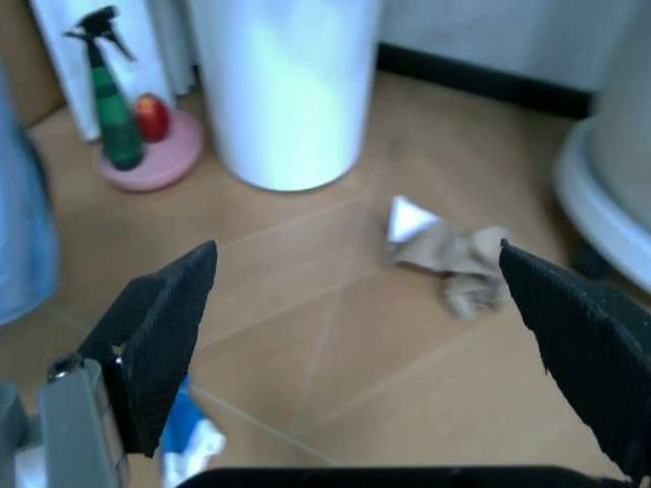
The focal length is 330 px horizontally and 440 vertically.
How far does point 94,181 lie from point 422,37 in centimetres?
85.6

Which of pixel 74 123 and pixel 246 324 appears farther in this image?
pixel 74 123

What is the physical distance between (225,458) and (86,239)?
0.411 m

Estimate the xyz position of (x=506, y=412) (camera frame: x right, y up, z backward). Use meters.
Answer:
(0.255, -0.173, -0.446)

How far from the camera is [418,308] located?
53.1cm

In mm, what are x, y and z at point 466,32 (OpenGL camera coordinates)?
(383, 425, -855)

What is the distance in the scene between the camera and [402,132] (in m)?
0.796

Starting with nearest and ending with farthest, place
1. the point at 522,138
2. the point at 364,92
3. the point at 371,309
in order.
the point at 371,309 → the point at 364,92 → the point at 522,138

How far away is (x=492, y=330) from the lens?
20.19 inches

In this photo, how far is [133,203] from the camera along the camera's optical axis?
2.089 feet

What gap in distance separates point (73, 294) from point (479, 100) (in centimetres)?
98.8

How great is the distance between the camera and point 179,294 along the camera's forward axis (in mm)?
84

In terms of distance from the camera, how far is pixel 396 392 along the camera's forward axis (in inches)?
17.99

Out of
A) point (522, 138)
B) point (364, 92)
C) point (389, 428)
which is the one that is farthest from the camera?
point (522, 138)

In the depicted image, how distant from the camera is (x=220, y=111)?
62.6 cm

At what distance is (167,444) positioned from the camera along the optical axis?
378 millimetres

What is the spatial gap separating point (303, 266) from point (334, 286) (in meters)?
0.061

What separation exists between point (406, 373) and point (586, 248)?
15.35 inches

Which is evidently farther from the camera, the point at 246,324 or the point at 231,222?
the point at 231,222

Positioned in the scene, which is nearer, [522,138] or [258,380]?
[258,380]

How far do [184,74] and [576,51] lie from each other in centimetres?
98.0

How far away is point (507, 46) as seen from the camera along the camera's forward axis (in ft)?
2.743

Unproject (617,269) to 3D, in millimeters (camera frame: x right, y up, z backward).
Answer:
(519, -32, -562)
